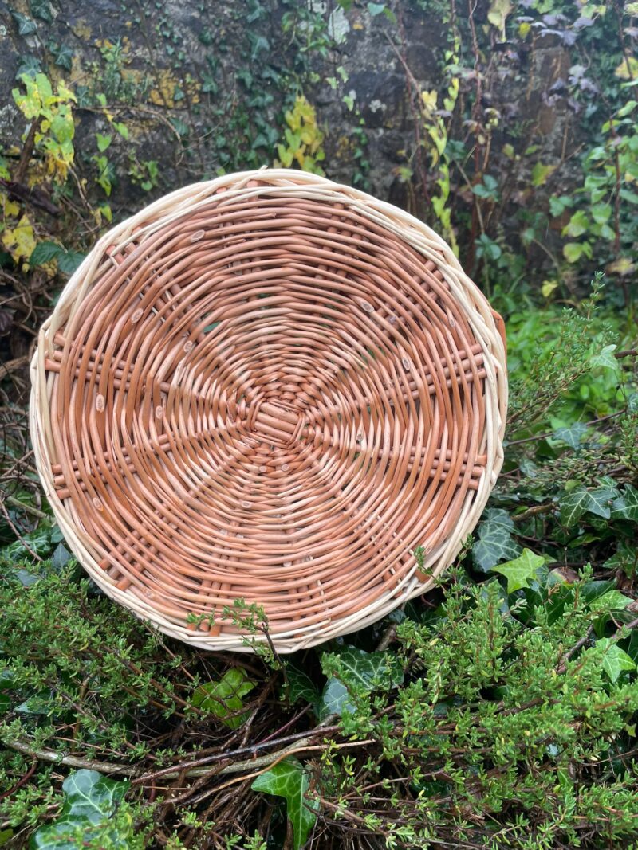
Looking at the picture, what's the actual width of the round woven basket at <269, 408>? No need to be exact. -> 40 cm
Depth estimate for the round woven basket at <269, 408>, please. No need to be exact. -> 88 cm
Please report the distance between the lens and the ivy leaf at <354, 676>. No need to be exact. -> 77 cm
